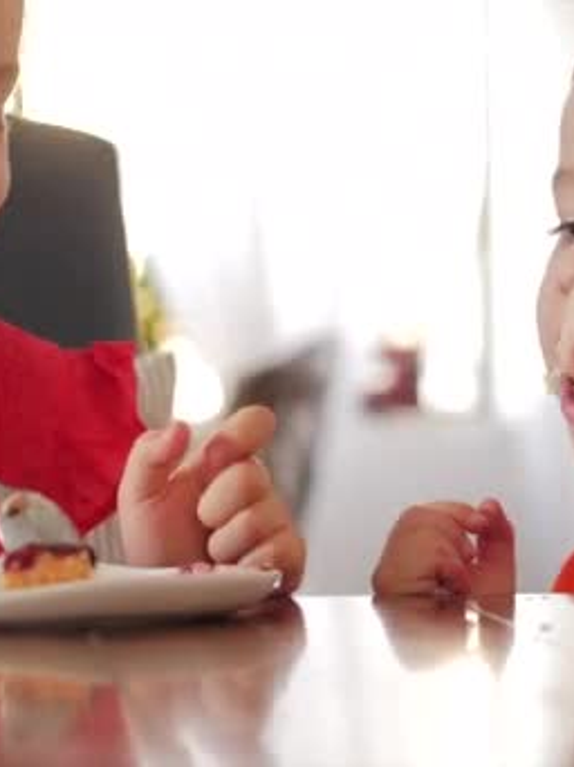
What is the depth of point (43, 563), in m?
0.890
